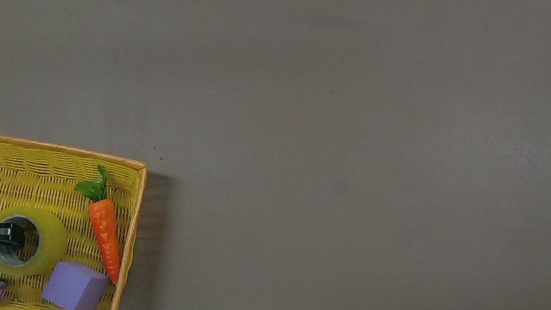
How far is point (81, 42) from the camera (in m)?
0.879
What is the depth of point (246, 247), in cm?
84.9
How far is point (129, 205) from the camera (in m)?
0.837
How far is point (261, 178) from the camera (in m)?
0.856
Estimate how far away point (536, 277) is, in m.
0.842
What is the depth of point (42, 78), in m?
0.875
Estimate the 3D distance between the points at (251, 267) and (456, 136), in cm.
42.2
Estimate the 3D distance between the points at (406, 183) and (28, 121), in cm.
67.1
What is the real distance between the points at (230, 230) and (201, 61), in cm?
30.6
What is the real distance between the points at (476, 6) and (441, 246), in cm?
43.5
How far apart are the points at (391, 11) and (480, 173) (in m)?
0.328
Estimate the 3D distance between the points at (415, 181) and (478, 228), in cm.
13.5
